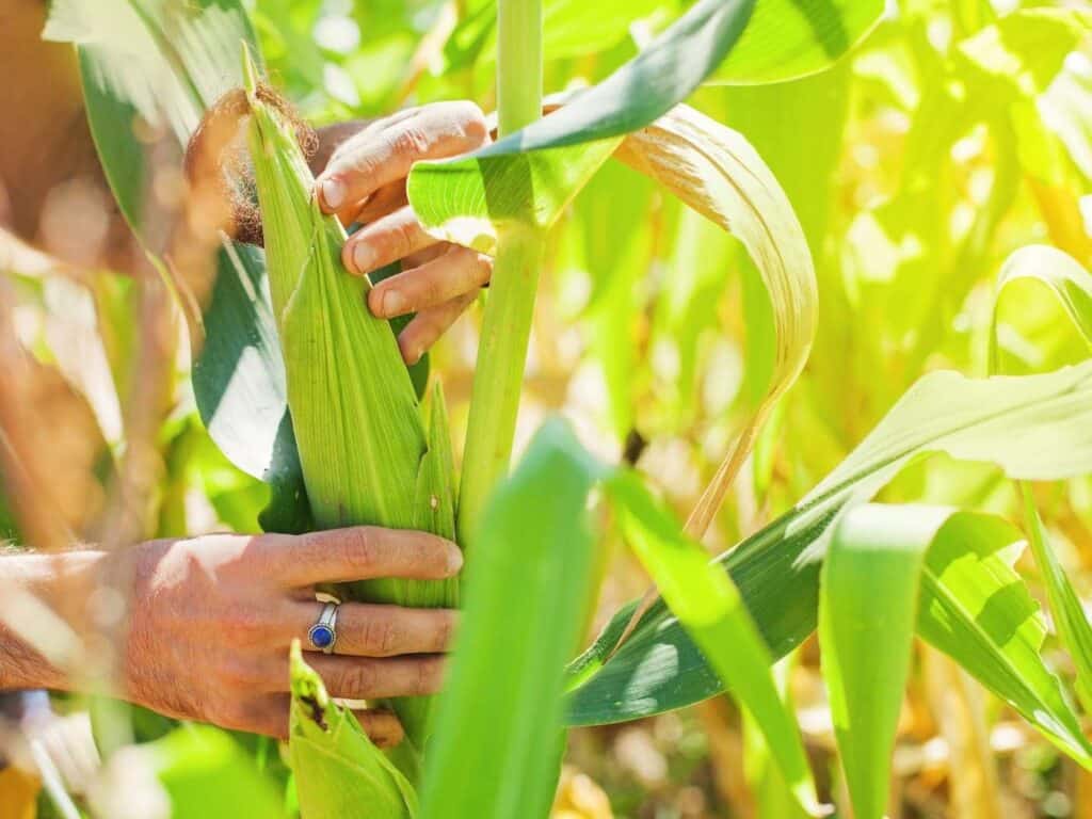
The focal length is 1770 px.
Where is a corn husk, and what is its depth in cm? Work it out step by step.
Location: (350, 381)
Endpoints: (252, 64), (426, 736)
Apparent span = sqrt((426 - 252)^2 + (736 - 64)^2) = 694 px
Real span ≈ 31.0 cm
Distance from the camera = focal length * real span / apparent span = 1770 * 31.0 / 694 = 79.1 cm
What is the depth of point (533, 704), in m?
0.525
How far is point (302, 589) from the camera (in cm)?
81.5
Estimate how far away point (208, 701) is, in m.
0.837
